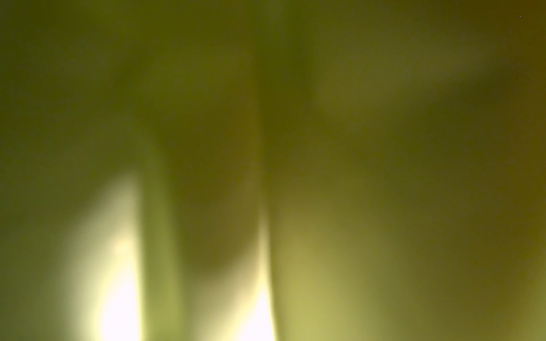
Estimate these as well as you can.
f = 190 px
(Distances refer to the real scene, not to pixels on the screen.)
Input: What's the length of the vector from the point at <307, 308> to the point at <264, 300>?
Output: ~10 mm
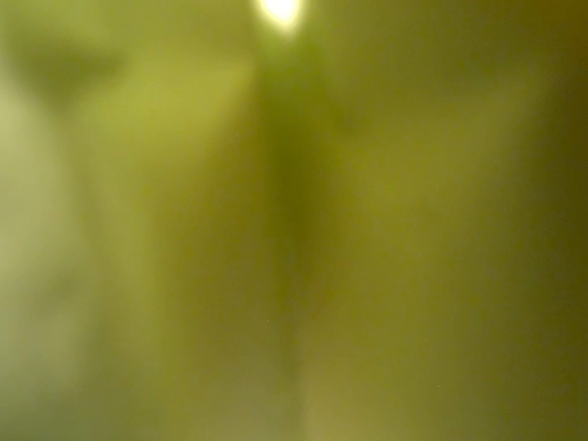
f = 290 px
Input: What's the length of the vector from the point at <310, 387> to the point at <310, 419>?
Output: ~5 mm
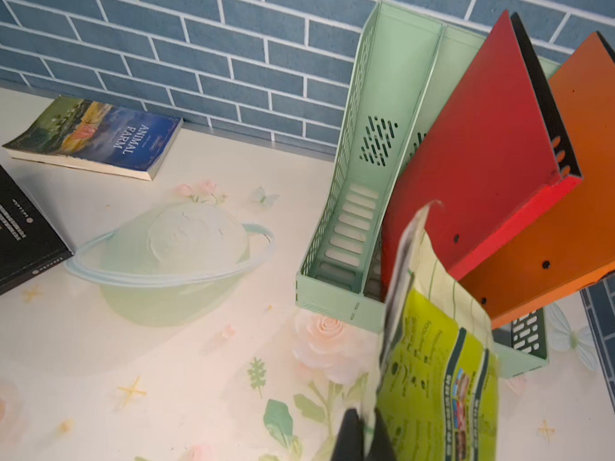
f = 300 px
Input: What's the length of the vector from the point at <94, 302> to the point at <254, 106>?
Output: ~402 mm
